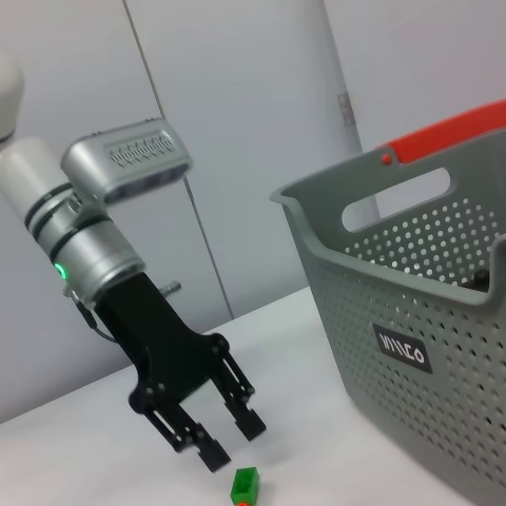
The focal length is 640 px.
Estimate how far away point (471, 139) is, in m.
0.586
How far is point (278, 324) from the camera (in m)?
0.797
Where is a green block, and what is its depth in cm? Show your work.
Pixel: (246, 484)
Edges: (232, 486), (258, 486)
Size in pixels = 258 - 232 = 26 px
Real size ≈ 2.0 cm
Depth = focal length × real size / size in pixels = 640 × 2.0 / 26 = 49.2 cm
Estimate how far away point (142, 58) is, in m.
0.811
